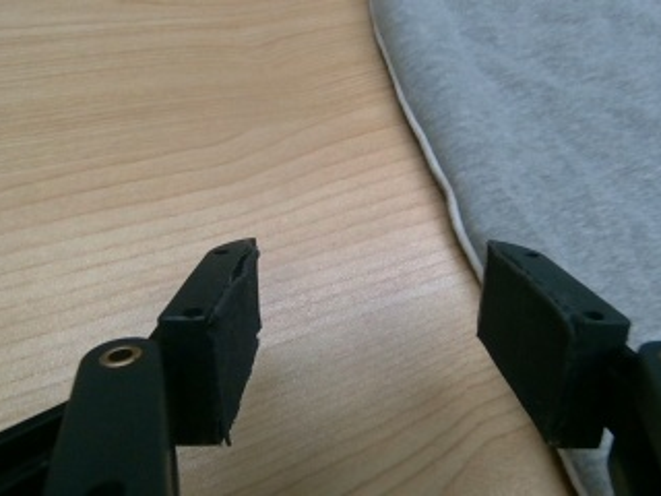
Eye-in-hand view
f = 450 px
1. Please report the distance between the lens and the skirt near (612, 133).
The camera is 6.6 inches from the skirt near (612, 133).
2. Estimate the camera's range to pixel (602, 391).
The depth is 2.8 inches.
3. Figure out the depth difference between pixel (428, 36) and the closer pixel (432, 286)
That's about 2.4 inches.
4. Has pixel (50, 102) got more than 9 inches of space between it and the camera? Yes or no?
no
5. How far into the scene is pixel (329, 199), counting from the camera?
That's 5.8 inches.
6. Looking at this photo, what's the depth of pixel (397, 269)?
That's 5.3 inches.
7. How far is pixel (199, 385) from me, looking through this camera?
The depth is 2.8 inches.
